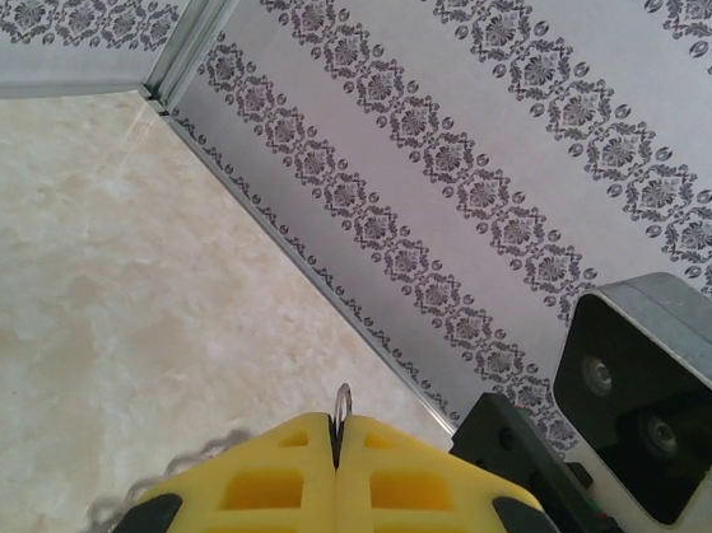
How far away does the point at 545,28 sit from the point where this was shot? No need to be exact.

It's about 0.52 meters away.

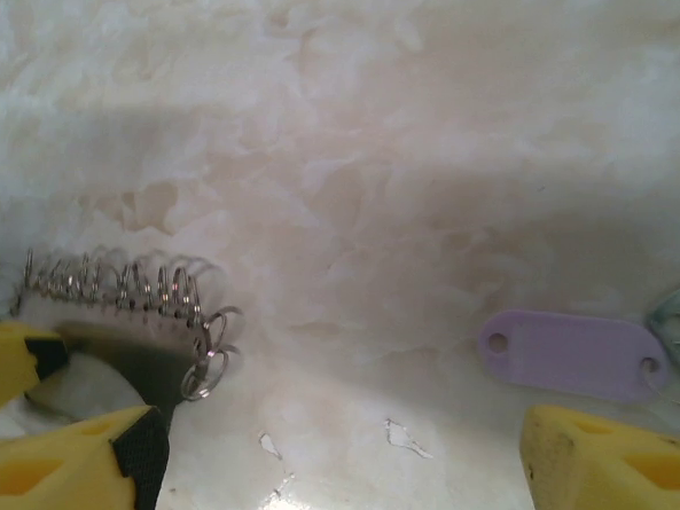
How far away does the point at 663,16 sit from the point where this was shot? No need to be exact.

It's about 0.14 meters away.

